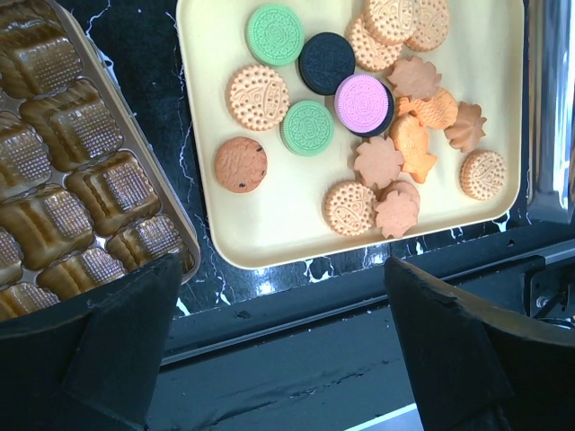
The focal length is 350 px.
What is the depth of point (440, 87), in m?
0.301
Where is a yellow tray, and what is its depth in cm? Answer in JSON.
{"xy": [268, 226], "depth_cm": 29.3}
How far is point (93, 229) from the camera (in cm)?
21.2
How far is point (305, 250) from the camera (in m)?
0.303
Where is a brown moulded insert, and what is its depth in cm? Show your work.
Location: (76, 126)
Edge pixels: (44, 141), (105, 106)
Size in pixels = √((105 - 44)² + (141 - 106)²) = 70 px
True size ≈ 4.0 cm
Depth = focal length · true size / size in pixels = 350 · 4.0 / 70 = 20.0 cm
